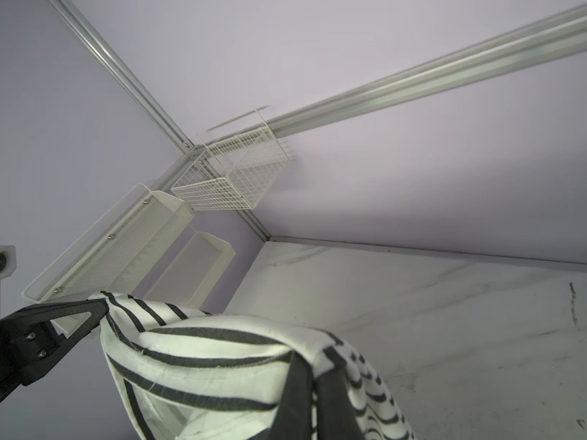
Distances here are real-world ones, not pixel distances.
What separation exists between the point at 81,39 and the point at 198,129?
12.06 inches

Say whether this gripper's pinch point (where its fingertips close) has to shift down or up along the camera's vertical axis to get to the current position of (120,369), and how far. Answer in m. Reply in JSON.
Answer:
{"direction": "down", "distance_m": 0.058}

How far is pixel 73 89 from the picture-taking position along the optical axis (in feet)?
2.033

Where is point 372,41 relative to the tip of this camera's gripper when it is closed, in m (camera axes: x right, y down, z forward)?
(0.104, -0.280, 0.234)

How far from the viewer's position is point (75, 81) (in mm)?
621

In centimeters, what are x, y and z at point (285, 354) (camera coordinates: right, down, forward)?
(-0.2, 4.8, 9.7)

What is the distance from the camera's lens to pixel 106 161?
669mm

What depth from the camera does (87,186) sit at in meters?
0.648

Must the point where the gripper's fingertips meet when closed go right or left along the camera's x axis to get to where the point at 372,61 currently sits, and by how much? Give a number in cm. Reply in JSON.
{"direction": "right", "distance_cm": 11.1}

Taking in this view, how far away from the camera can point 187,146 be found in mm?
784

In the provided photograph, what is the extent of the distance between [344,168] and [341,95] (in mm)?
159

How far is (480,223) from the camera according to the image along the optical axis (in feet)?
1.500

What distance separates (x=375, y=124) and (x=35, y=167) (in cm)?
73.1

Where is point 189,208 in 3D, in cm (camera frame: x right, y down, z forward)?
(-26.5, -2.8, 66.6)

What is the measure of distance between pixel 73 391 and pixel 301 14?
877 mm

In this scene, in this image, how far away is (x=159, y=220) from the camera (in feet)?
2.354

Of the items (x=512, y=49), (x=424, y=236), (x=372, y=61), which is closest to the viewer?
(x=512, y=49)

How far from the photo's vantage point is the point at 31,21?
569mm

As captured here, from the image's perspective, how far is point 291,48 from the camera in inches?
15.57

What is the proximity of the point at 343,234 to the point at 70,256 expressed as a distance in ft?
2.237

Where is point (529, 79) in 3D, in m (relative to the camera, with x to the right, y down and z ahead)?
(0.286, -0.159, 0.272)

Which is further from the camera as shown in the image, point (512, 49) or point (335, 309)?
point (335, 309)

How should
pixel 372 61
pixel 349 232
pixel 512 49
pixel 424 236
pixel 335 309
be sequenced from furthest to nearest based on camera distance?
1. pixel 349 232
2. pixel 335 309
3. pixel 424 236
4. pixel 372 61
5. pixel 512 49

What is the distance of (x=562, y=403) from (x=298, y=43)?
2.053ft

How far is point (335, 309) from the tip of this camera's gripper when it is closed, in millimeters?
557

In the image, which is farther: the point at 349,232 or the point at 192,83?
the point at 349,232

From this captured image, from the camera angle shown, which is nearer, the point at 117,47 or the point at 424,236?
the point at 424,236
